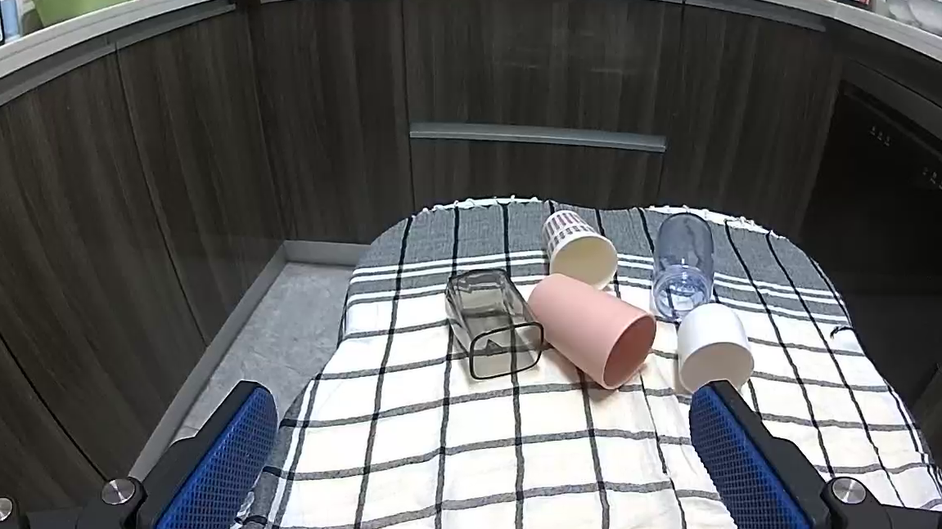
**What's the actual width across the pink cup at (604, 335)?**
approximately 2.6 inches

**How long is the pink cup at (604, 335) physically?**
approximately 4.7 inches

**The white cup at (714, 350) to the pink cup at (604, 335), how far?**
approximately 3.8 inches

